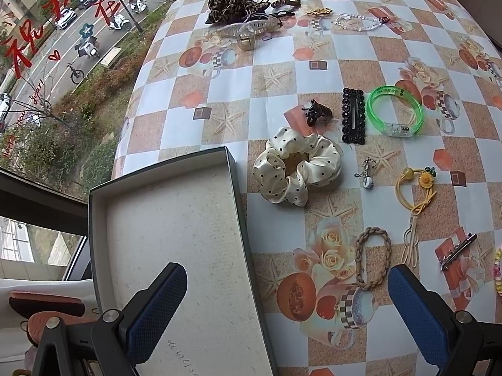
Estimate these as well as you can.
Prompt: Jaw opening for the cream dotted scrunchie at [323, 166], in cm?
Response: 6.4 centimeters.

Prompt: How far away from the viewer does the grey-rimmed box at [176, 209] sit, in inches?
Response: 10.5 inches.

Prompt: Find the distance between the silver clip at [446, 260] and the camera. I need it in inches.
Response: 8.8 inches.

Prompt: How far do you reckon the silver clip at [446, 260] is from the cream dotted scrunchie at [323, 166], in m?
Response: 0.181 meters.

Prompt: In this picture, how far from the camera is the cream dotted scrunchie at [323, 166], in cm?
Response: 24.3 centimeters.

